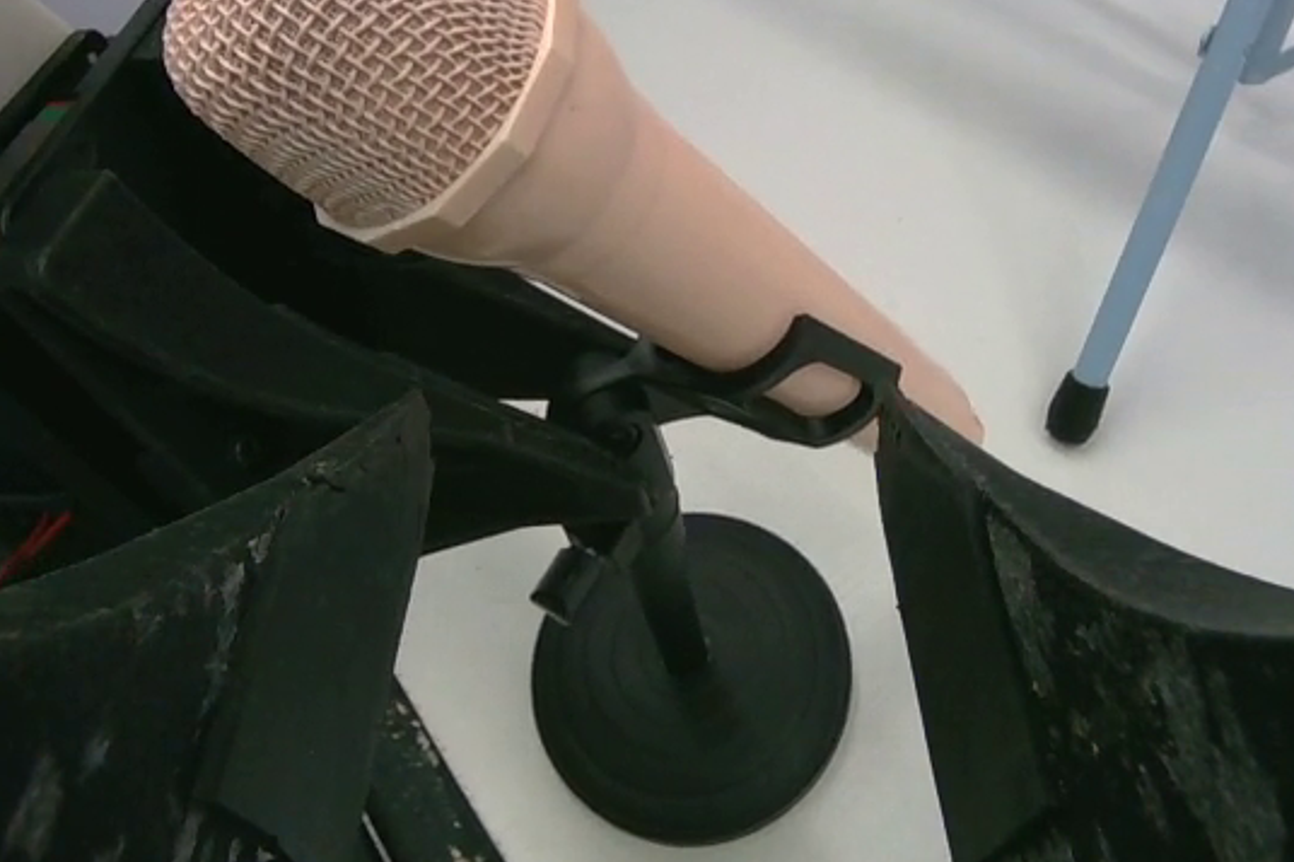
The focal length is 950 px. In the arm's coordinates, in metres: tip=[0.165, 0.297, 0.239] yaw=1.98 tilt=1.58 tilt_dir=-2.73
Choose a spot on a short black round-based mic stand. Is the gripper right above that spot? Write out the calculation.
Short black round-based mic stand: at (691, 657)
Going straight down, the gripper lands at: (759, 775)
Error right in the picture ≈ -0.021 m
Error up in the picture ≈ 0.035 m
Picture right, in the arm's axes = (cos(yaw), sin(yaw)) = (cos(1.98), sin(1.98)) = (-0.398, 0.917)
Picture up, in the arm's axes = (-sin(yaw), cos(yaw)) = (-0.917, -0.398)
Move = error right × picture right + error up × picture up = -0.021 × (-0.398, 0.917) + 0.035 × (-0.917, -0.398) = (-0.024, -0.033) m
Goal = tip + move = (0.165, 0.297) + (-0.024, -0.033) = (0.141, 0.264) m
Length of the move = √((-0.024)² + (-0.033)²) = 0.041 m
Lined up (within 0.02 m)? 0.041 ≥ 0.02, so no
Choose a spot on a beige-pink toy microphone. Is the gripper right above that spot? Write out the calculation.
Beige-pink toy microphone: at (389, 47)
Going straight down, the gripper lands at: (759, 775)
Error right in the picture ≈ -0.022 m
Error up in the picture ≈ 0.015 m
Picture right, in the arm's axes = (cos(yaw), sin(yaw)) = (cos(1.98), sin(1.98)) = (-0.398, 0.917)
Picture up, in the arm's axes = (-sin(yaw), cos(yaw)) = (-0.917, -0.398)
Move = error right × picture right + error up × picture up = -0.022 × (-0.398, 0.917) + 0.015 × (-0.917, -0.398) = (-0.005, -0.026) m
Goal = tip + move = (0.165, 0.297) + (-0.005, -0.026) = (0.160, 0.271) m
Length of the move = √((-0.005)² + (-0.026)²) = 0.026 m
Lined up (within 0.02 m)? 0.026 ≥ 0.02, so no
